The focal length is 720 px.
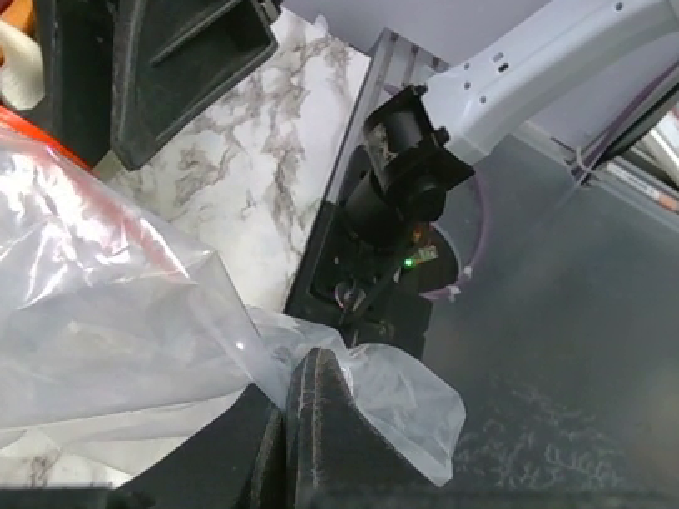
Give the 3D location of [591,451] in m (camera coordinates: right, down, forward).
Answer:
(0.232, 0.182, 0.658)

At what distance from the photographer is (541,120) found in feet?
2.948

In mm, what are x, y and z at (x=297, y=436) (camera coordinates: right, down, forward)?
(-6, 25, 99)

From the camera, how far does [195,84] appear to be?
0.863ft

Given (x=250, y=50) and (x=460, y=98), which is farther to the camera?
(x=460, y=98)

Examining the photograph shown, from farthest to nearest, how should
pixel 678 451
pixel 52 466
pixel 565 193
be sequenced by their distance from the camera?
pixel 565 193
pixel 678 451
pixel 52 466

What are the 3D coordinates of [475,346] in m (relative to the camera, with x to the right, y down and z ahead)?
(0.125, 0.085, 0.664)

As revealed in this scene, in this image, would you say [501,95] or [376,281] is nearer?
[501,95]

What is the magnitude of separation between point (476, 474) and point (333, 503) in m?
0.585

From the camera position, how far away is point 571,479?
2.067 feet

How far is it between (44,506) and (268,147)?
2.177 ft

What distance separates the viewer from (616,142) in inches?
34.49

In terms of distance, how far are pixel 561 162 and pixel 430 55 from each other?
20.9 centimetres

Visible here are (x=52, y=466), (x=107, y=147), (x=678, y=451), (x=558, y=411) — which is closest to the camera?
(x=107, y=147)

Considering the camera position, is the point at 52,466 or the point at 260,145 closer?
the point at 52,466

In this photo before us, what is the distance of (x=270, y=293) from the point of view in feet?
1.949

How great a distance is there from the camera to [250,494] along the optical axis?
0.076m

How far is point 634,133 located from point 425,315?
1.291 ft

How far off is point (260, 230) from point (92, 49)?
36.2 centimetres

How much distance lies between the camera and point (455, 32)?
0.860m

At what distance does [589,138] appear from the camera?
90.0 cm

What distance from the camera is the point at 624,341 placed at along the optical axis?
30.25 inches

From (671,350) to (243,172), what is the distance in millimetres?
511
